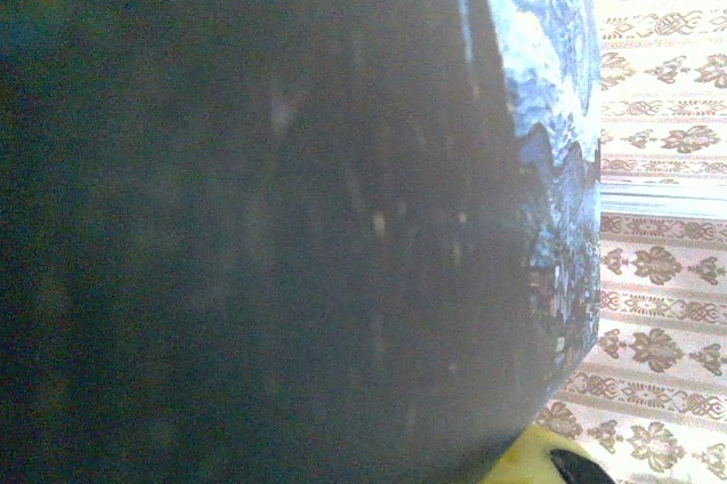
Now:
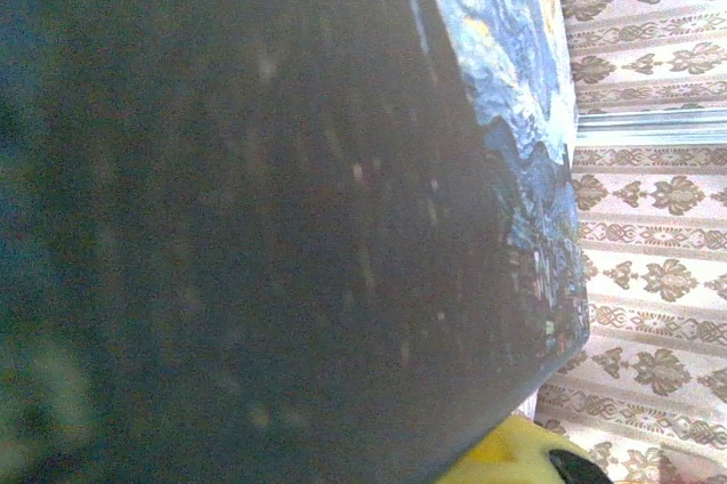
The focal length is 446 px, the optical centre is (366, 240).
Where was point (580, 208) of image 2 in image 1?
hidden
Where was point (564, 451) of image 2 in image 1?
on the gripper
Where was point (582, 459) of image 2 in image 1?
on the gripper
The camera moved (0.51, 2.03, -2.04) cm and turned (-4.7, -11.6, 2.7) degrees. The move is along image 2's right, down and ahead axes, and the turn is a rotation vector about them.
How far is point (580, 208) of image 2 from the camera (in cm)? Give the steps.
Same point in image 1: hidden, so can't triangulate
Depth ≈ 78.0 cm
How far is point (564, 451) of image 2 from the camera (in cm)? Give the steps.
Same point in image 1: it moves with the camera, so can't triangulate
Depth ≈ 6.3 cm
